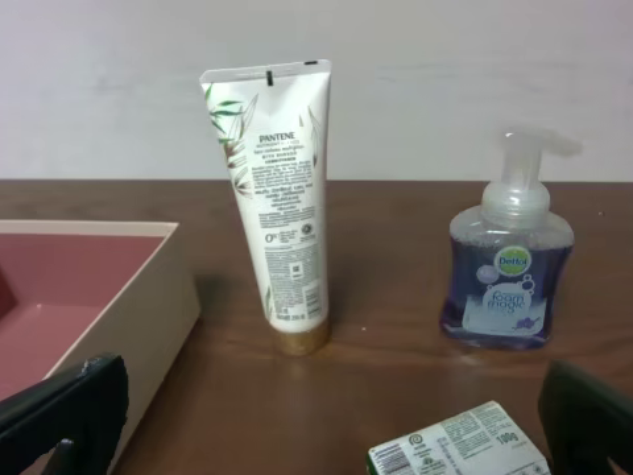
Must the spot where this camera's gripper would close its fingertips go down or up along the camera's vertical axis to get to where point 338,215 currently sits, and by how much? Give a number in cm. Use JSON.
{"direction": "up", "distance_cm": 6.1}

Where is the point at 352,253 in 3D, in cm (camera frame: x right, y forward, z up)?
(3.9, 45.2, -1.7)

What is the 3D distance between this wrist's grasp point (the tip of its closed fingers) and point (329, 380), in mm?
227

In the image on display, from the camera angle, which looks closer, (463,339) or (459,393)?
(459,393)

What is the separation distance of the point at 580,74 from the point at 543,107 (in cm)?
5.1

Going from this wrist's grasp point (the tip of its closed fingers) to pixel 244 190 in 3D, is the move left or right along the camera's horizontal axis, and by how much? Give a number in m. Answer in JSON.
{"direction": "left", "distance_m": 0.047}

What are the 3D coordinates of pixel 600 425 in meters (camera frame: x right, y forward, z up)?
(0.048, 0.070, -0.032)

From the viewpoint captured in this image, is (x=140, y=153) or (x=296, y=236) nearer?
(x=296, y=236)

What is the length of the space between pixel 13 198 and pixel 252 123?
1.861ft

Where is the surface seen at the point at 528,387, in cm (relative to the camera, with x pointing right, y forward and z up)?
(14.7, 29.1, -10.4)

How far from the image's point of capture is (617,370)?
29.7cm

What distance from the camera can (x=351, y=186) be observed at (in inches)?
23.60

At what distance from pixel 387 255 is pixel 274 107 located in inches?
9.37

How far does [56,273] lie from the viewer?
38.7cm

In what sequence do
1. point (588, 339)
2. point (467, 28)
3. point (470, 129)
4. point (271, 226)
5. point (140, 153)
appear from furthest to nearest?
1. point (140, 153)
2. point (470, 129)
3. point (467, 28)
4. point (588, 339)
5. point (271, 226)

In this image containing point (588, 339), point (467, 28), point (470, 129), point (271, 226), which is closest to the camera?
point (271, 226)

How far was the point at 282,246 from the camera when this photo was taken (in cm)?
28.3

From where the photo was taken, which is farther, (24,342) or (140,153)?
(140,153)

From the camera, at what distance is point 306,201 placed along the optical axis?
0.275 metres

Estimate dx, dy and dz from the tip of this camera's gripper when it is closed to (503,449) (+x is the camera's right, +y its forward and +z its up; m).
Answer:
(0.097, 0.128, -0.078)

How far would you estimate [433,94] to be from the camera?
0.530m

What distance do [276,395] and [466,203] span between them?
350 mm

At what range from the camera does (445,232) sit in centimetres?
47.6

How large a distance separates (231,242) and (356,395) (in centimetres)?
25.2

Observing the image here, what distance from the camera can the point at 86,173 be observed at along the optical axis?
0.692 m

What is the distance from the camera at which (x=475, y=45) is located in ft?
1.616
